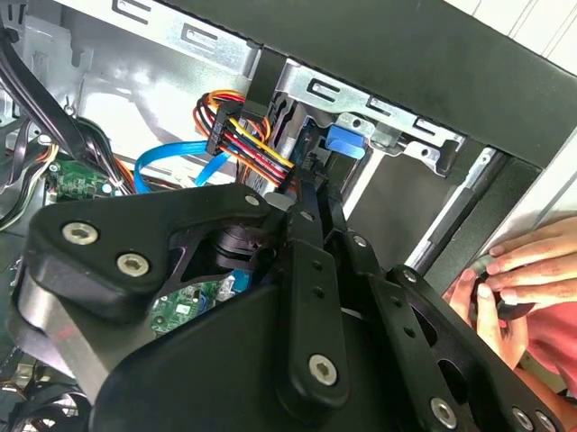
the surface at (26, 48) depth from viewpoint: 8 inches
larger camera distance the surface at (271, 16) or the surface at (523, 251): the surface at (523, 251)
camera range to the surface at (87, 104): 11 inches
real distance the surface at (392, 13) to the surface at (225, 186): 3 inches
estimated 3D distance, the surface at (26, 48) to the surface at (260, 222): 8 inches
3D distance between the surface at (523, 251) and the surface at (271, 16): 15 inches
